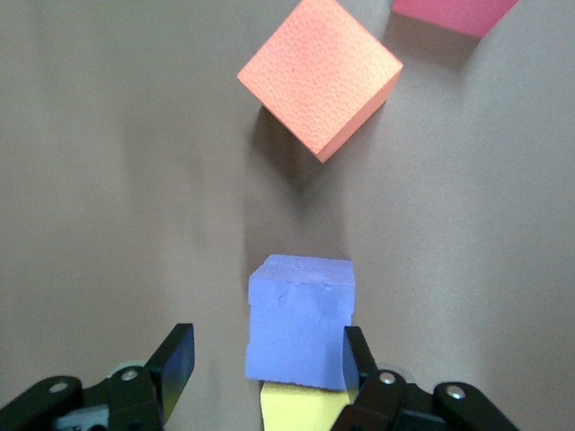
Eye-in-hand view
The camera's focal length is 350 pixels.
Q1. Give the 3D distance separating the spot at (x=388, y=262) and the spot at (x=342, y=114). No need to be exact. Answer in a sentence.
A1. That's roughly 4 inches.

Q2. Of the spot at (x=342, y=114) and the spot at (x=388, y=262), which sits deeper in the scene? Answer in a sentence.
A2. The spot at (x=388, y=262) is further away.

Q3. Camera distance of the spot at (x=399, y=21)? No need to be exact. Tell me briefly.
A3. 9 inches or so.

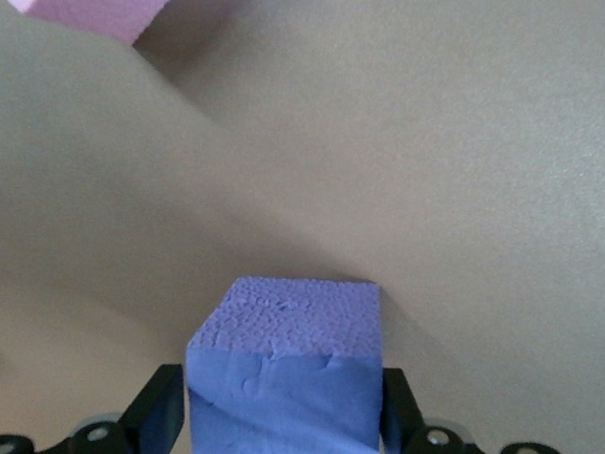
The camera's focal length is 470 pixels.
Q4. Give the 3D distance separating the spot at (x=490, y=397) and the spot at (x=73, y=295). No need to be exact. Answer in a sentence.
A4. That's roughly 7 inches.

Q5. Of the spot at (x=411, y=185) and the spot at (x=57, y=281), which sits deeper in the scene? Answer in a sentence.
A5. The spot at (x=57, y=281) is further away.

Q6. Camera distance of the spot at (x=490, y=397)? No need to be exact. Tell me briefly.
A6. 8 inches or so.

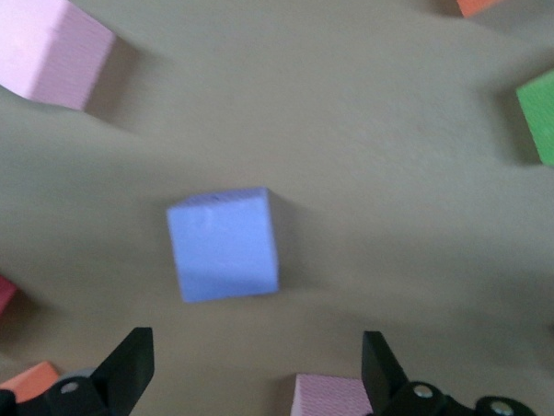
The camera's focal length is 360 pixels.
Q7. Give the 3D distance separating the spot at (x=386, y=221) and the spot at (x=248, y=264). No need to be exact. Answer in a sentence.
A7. That's roughly 5 inches.

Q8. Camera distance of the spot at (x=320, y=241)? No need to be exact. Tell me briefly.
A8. 11 inches or so.

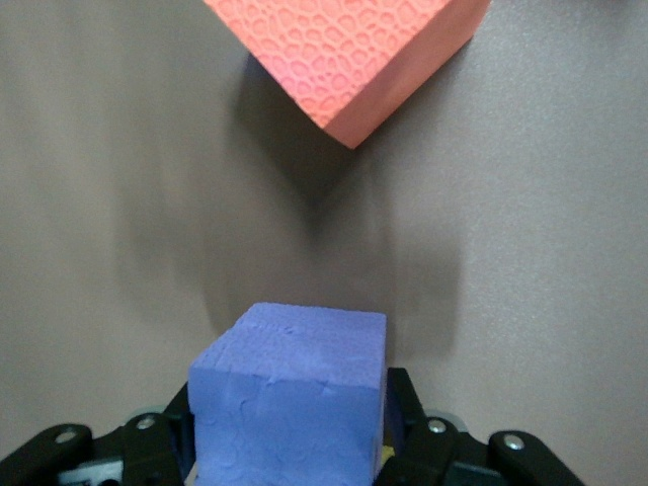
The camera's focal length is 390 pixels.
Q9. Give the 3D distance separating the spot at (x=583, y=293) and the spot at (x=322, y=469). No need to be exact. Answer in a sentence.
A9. That's roughly 4 inches.

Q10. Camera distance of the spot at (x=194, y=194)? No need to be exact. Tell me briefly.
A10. 7 inches or so.

